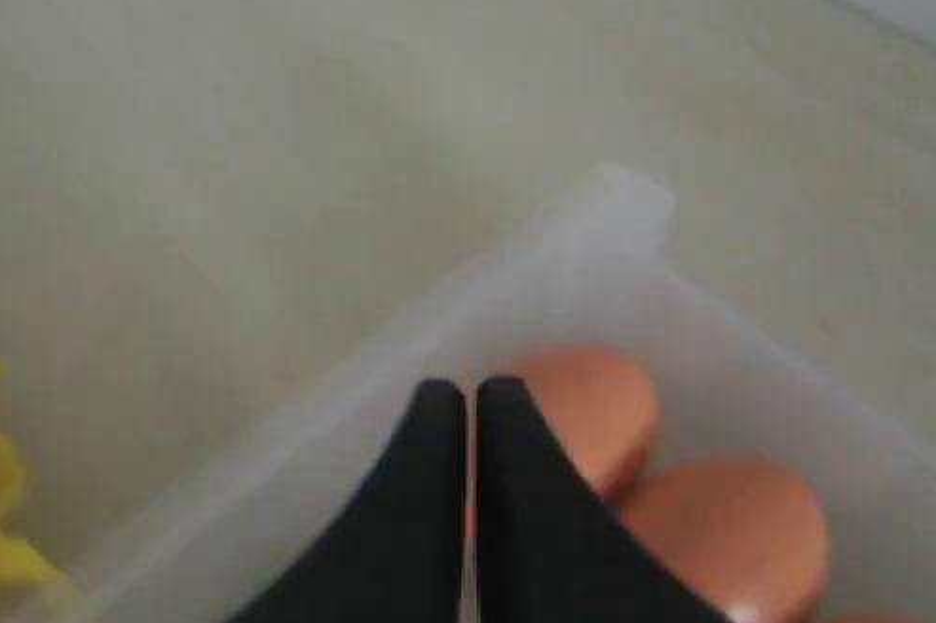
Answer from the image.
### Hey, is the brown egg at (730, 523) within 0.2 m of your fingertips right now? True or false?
True.

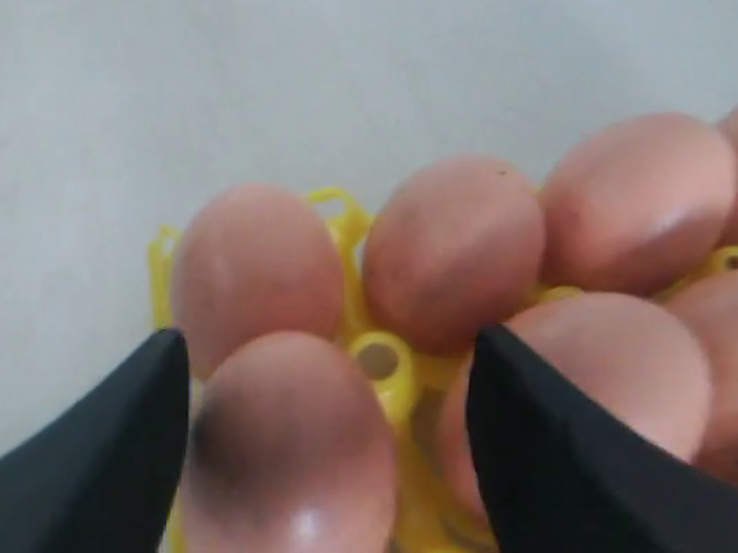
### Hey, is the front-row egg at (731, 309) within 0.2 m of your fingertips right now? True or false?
True.

